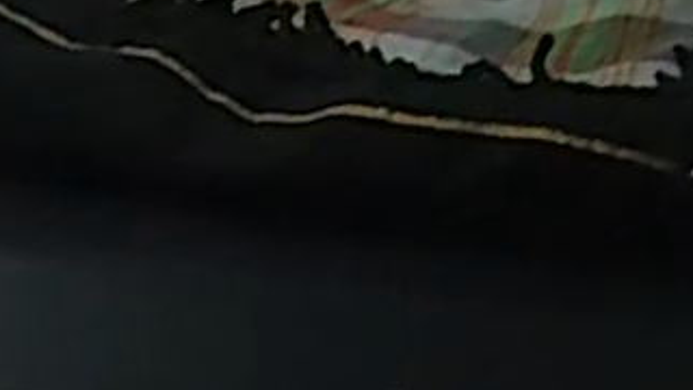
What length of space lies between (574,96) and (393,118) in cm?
5.2

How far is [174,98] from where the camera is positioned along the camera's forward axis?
1.425ft

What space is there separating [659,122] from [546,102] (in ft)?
0.10

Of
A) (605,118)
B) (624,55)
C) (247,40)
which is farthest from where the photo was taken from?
(624,55)

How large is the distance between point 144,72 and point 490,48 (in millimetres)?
147

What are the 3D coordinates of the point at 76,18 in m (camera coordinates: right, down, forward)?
(-0.081, -0.053, 0.452)

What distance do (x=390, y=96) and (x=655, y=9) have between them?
6.06 inches

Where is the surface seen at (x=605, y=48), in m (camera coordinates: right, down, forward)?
(0.088, -0.049, 0.520)

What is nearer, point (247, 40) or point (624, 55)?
point (247, 40)

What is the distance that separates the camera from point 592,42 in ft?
1.72

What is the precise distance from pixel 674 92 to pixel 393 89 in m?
0.08

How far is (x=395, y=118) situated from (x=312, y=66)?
46mm

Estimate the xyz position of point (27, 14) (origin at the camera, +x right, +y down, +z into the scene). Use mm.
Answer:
(-95, -54, 446)

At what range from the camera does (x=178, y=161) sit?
0.45 meters

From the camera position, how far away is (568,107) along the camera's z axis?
421mm

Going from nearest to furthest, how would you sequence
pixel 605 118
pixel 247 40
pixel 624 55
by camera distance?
pixel 605 118
pixel 247 40
pixel 624 55

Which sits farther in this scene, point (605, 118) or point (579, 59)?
point (579, 59)

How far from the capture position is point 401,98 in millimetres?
429

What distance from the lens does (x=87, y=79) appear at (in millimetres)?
441

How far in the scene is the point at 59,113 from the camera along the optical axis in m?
0.45

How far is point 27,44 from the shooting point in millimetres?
443

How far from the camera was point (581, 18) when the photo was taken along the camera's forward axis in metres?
0.55
